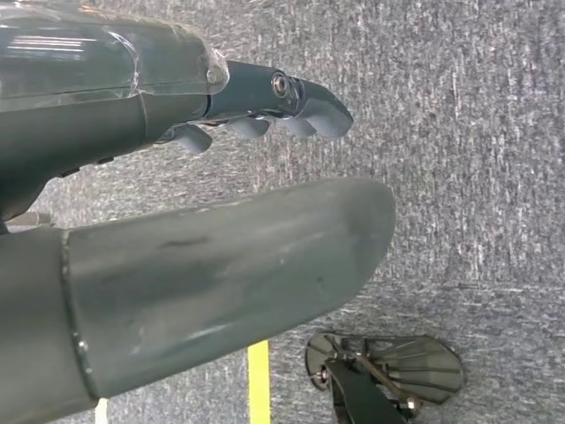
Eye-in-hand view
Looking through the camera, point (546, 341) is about 45.9cm away.
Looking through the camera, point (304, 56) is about 61.5cm away.
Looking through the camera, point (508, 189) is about 48.4cm away.
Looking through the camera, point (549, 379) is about 45.6cm away.
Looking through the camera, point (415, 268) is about 52.6cm away.
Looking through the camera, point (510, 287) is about 47.8cm away.
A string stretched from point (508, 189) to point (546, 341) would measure 18.3cm.
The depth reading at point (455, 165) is 51.1cm.
